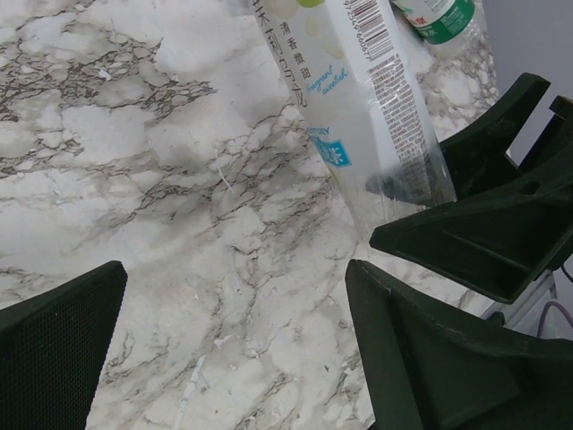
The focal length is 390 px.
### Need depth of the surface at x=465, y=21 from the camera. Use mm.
about 492 mm

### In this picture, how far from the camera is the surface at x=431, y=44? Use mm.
about 529 mm

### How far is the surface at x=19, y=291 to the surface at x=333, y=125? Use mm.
about 213 mm

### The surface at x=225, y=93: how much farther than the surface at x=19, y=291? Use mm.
about 106 mm

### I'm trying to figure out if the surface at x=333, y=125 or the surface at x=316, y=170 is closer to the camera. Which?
the surface at x=333, y=125

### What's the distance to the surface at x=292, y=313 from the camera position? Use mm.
about 367 mm

